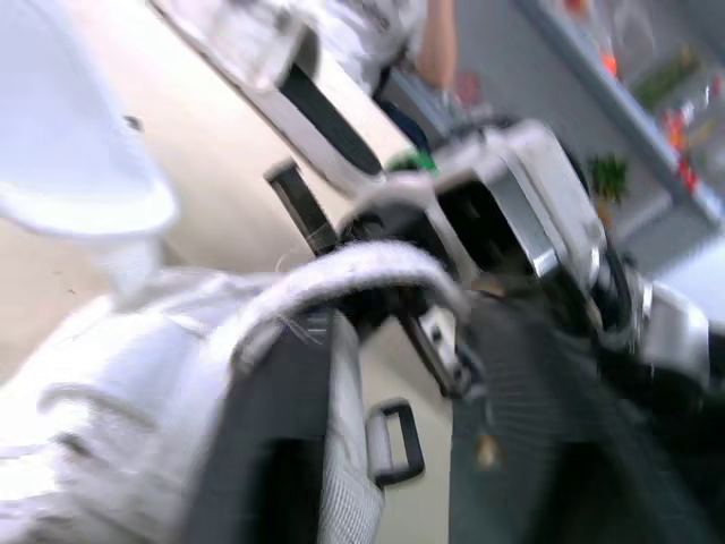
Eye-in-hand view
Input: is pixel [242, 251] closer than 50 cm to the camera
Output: Yep
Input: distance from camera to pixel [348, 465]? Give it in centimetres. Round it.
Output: 8
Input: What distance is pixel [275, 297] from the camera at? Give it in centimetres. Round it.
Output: 8
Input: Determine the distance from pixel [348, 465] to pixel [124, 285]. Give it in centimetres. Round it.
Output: 9
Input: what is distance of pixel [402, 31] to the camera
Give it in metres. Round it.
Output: 1.10
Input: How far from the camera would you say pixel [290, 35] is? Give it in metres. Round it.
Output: 0.33
